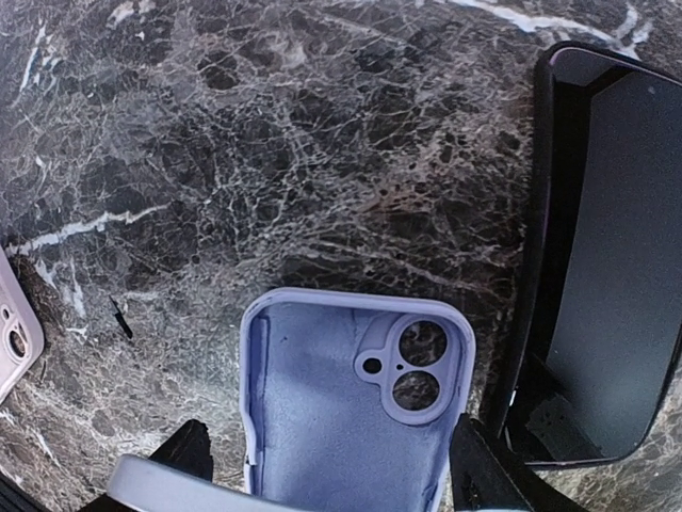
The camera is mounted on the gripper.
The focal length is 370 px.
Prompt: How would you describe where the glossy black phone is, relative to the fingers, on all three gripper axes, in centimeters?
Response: 8.8 cm right, 1.3 cm up and 1.4 cm forward

